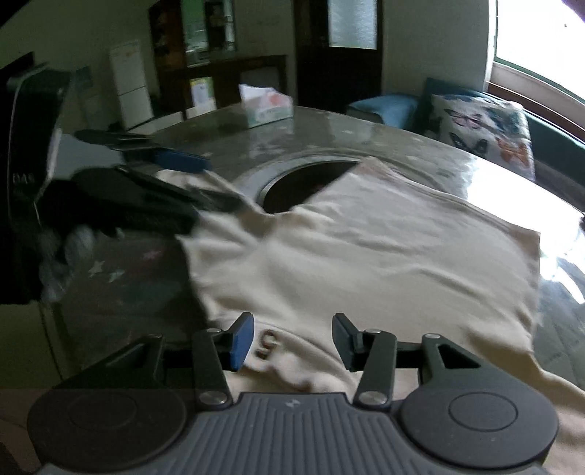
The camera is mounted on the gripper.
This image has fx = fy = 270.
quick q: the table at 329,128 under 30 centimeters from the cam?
no
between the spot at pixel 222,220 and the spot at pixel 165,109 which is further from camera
spot at pixel 165,109
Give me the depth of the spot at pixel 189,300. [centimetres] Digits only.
22.4
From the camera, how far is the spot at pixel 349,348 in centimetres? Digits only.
9.6
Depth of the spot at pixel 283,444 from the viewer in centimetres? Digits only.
4.2
